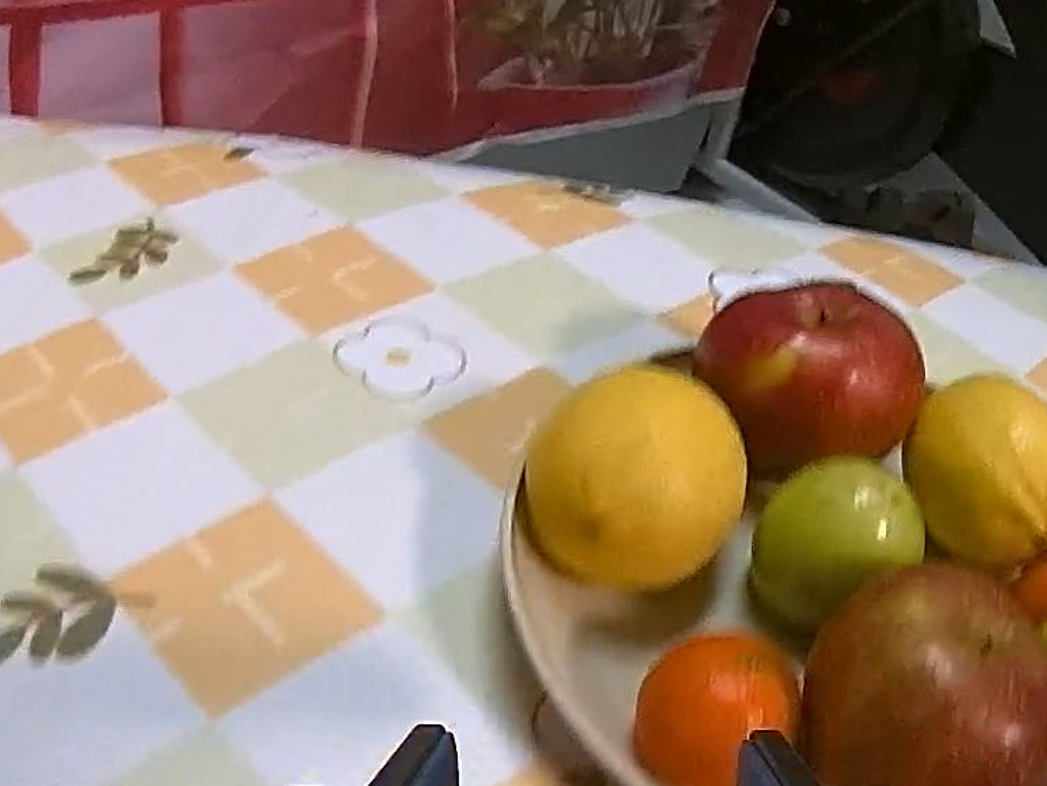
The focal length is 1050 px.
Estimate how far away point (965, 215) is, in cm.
138.1
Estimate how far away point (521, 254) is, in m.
0.402
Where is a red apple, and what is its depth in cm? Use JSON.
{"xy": [935, 692], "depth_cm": 20.7}
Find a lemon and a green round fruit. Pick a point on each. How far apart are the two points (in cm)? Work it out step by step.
Lemon: at (631, 484), depth ≈ 25.2 cm
Green round fruit: at (841, 521), depth ≈ 25.7 cm
Difference across the image ≈ 5.4 cm
Depth difference = 25.7 - 25.2 = 0.5 cm
Straight-line distance = √(difference across the image² + depth difference²) = √(5.4² + 0.5²) = 5.4 cm
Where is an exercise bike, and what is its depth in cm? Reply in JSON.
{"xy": [874, 72], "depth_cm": 125.0}
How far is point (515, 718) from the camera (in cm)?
25.5
